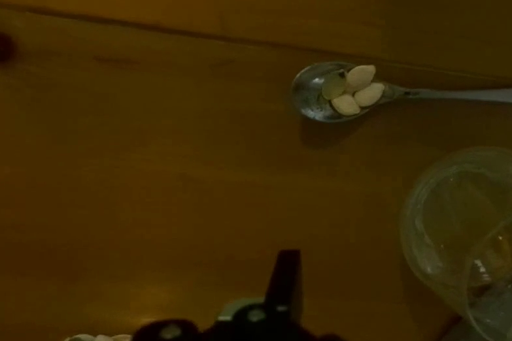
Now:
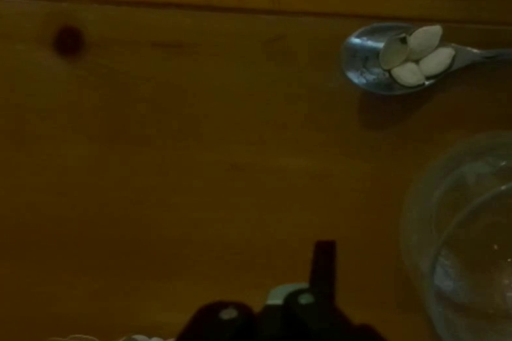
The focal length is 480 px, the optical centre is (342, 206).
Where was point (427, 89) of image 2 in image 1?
[361, 118]
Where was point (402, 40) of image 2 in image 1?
[341, 75]
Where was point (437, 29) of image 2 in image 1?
[372, 68]
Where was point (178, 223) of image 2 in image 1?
[124, 230]
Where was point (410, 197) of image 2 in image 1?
[344, 206]
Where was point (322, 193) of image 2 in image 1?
[266, 202]
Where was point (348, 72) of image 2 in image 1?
[295, 100]
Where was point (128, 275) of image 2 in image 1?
[70, 279]
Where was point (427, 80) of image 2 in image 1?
[361, 109]
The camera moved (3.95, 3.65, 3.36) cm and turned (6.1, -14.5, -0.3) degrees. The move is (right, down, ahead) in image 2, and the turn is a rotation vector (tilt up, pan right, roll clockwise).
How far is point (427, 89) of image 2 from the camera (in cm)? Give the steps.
In image 1: (361, 118)
Lens distortion: small
Without the rotation = (361, 118) rotated by (-6.1, 14.5, 0.3) degrees = (486, 168)
Disparity in y = 168 − 89 = 79 px
Pixels from centre = 168 − 206 = -38 px
Depth = (focal length × move down − pixels from centre × move ahead) / disparity = (480 × 3.65 − (-38) × 3.36) / 79 = (1752 − (-127.68)) / 79 = 1879.68 / 79 = 23.8 cm
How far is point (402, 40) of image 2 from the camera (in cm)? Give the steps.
In image 1: (341, 75)
Lens distortion: small
Without the rotation = (341, 75) rotated by (-6.1, 14.5, 0.3) degrees = (464, 126)
Disparity in y = 126 − 40 = 86 px
Pixels from centre = 126 − 206 = -80 px
Depth = (focal length × move down − pixels from centre × move ahead) / disparity = (480 × 3.65 − (-80) × 3.36) / 86 = (1752 − (-268.8)) / 86 = 2020.8 / 86 = 23.5 cm
